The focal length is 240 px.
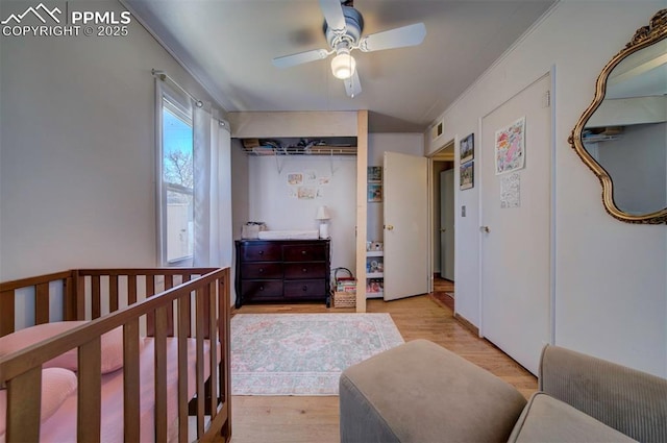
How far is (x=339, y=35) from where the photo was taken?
140 cm

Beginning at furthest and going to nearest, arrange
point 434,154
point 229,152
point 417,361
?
1. point 434,154
2. point 229,152
3. point 417,361

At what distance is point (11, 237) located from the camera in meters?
0.92

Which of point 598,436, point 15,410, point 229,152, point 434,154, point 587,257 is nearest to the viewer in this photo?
point 15,410

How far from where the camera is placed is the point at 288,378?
5.14 feet

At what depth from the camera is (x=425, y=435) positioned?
25.7 inches

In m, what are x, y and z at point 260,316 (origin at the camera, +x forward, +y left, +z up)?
(2.58, 0.80, -1.04)

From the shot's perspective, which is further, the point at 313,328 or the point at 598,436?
the point at 313,328

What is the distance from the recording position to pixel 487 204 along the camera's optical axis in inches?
80.0

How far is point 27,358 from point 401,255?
306 cm

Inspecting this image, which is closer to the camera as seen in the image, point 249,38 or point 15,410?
point 15,410

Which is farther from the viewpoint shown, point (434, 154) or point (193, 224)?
point (434, 154)

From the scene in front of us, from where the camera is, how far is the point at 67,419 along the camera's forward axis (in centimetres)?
65

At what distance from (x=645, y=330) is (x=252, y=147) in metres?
3.45

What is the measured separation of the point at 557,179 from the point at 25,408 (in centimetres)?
218

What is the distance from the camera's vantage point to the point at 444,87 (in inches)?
89.2

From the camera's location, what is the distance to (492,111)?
196cm

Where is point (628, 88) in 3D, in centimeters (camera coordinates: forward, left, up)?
(106, -133, 60)

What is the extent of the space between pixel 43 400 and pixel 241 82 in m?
2.34

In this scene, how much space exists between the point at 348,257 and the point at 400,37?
2.66 meters

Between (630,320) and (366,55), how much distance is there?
2.15 m

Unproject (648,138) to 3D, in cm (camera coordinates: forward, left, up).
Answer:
(99, -133, 35)

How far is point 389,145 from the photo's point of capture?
3457mm
